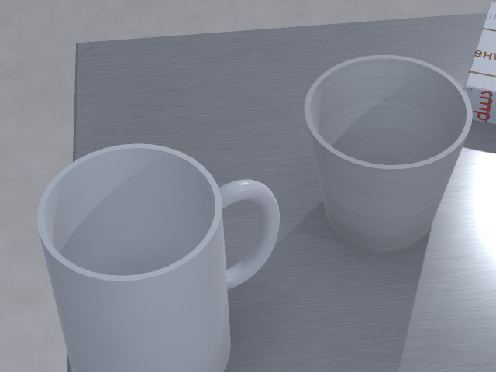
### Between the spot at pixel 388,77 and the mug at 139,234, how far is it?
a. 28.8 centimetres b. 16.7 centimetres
b. 16.7 centimetres

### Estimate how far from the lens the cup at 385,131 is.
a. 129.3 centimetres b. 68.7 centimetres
b. 68.7 centimetres

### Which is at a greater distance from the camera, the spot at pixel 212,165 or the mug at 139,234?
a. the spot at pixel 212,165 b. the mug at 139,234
a. the spot at pixel 212,165

